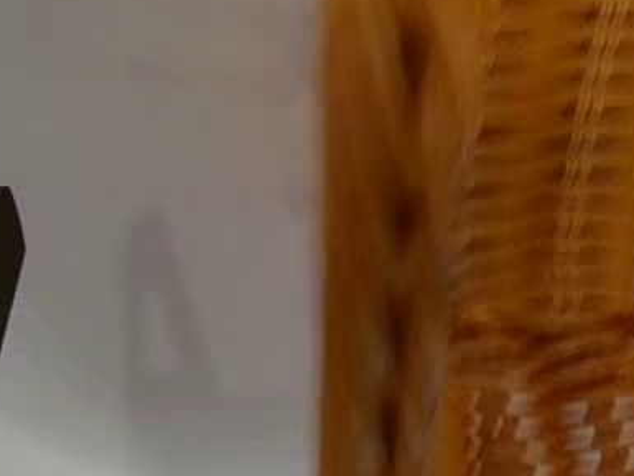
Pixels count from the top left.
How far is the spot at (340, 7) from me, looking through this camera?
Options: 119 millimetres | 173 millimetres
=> 173 millimetres
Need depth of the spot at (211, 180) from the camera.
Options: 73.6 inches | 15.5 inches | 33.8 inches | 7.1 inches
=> 7.1 inches
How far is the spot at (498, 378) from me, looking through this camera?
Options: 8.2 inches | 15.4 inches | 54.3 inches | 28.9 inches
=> 8.2 inches
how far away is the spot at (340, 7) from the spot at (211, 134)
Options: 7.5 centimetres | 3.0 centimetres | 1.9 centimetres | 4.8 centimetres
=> 3.0 centimetres
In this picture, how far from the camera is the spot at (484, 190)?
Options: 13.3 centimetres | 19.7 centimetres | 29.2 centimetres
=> 19.7 centimetres
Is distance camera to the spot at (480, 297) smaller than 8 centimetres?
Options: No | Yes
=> No
